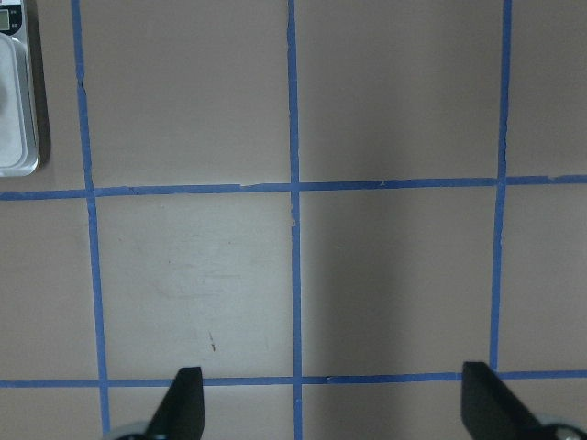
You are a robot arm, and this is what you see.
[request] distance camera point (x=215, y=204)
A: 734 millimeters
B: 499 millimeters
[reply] B
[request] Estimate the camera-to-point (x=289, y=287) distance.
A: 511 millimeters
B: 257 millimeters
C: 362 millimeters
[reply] A
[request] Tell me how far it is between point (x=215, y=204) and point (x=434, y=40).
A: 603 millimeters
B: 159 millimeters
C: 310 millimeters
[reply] C
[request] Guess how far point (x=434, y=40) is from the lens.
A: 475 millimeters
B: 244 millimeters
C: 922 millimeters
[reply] A
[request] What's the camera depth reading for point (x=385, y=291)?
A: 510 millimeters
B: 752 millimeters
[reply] A
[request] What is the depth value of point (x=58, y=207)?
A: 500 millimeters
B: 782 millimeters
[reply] A
